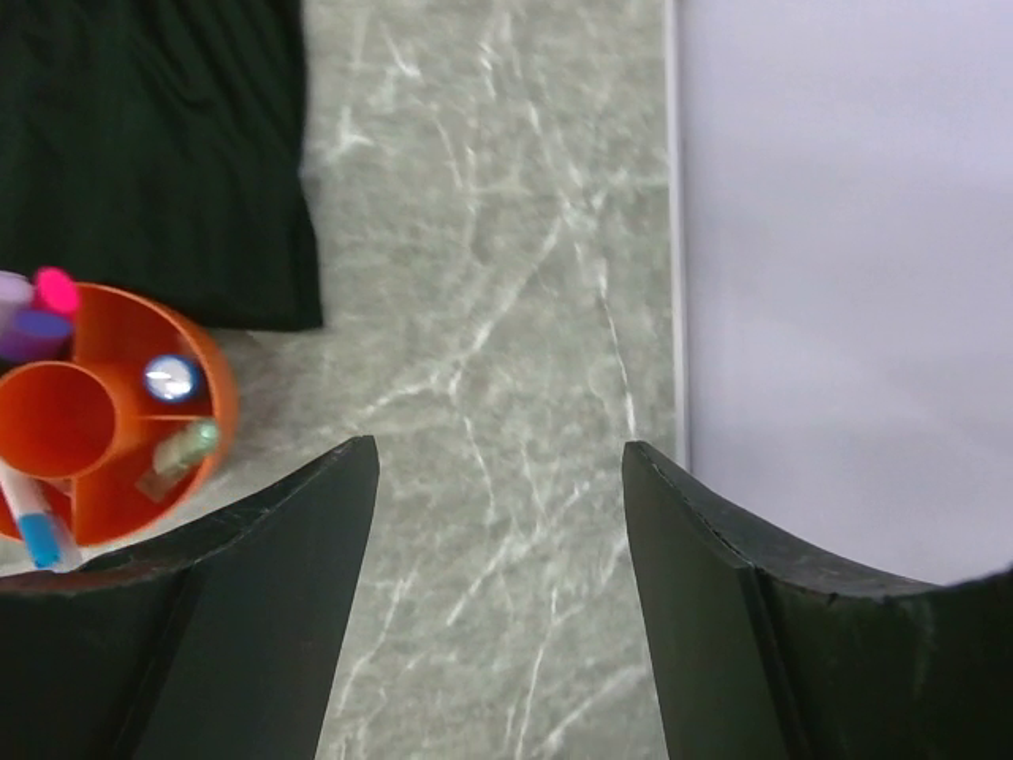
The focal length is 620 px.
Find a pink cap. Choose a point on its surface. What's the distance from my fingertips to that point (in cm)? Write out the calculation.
Where the fingertips would meet: pixel (495, 454), depth: about 14.9 cm
Pink cap: pixel (57, 296), depth: about 31.9 cm
Forward = object depth - fingertip depth = 31.9 - 14.9 = 17.0 cm
Right of the fingertips: about -23.3 cm
Down from the fingertips: about -6.0 cm
Total distance = sqrt(forward^2 + right^2 + down^2) = sqrt(17.0^2 + (-23.3)^2 + (-6.0)^2) = 29.5 cm
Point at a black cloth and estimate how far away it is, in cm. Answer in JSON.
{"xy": [152, 114], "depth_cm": 40.6}
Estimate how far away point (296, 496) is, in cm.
10.3
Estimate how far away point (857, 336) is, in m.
0.342
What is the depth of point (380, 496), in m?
0.467
